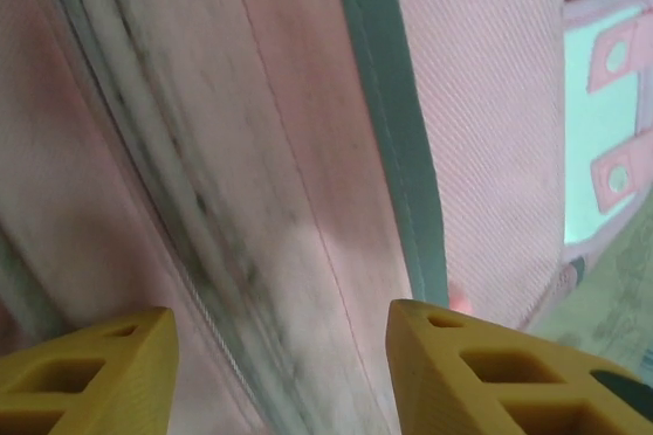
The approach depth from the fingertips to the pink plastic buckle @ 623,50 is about 118 mm.
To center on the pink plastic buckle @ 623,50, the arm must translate right.
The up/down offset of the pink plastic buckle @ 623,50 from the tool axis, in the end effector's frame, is 29 mm up.
